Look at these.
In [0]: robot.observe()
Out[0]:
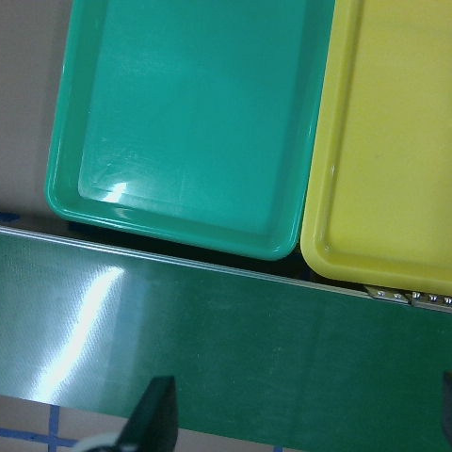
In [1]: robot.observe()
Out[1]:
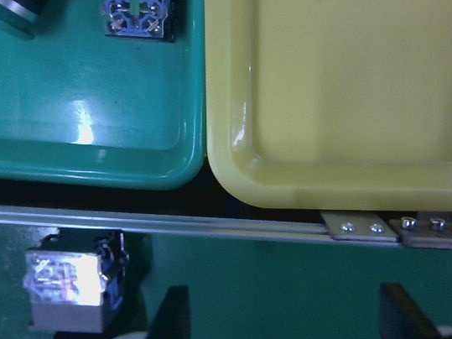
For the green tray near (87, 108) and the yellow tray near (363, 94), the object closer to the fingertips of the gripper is the yellow tray.
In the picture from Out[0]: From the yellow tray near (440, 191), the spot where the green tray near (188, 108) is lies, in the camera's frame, 25 cm left, 8 cm up and 0 cm back.
